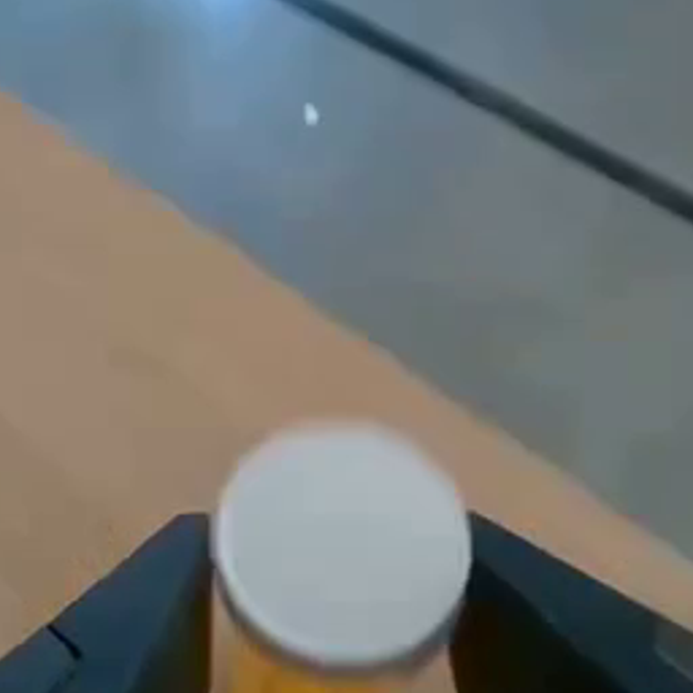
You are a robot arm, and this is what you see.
- Give the depth of the white cap relative to the camera.
a. 86 millimetres b. 171 millimetres
- a. 86 millimetres
- The white cap — how wide is it in reality?
a. 25 millimetres b. 15 millimetres
- a. 25 millimetres
